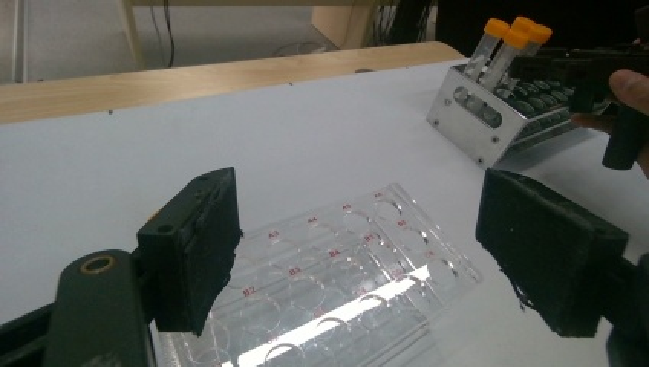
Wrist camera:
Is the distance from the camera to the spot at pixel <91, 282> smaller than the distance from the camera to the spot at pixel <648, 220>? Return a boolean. true
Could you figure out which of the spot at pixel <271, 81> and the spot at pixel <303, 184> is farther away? the spot at pixel <271, 81>
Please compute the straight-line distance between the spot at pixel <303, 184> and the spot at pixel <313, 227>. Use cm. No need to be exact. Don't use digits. twelve centimetres
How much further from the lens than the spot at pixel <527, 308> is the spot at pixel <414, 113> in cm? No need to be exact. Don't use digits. seventeen centimetres
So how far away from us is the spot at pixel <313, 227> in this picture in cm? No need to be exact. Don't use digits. nineteen centimetres
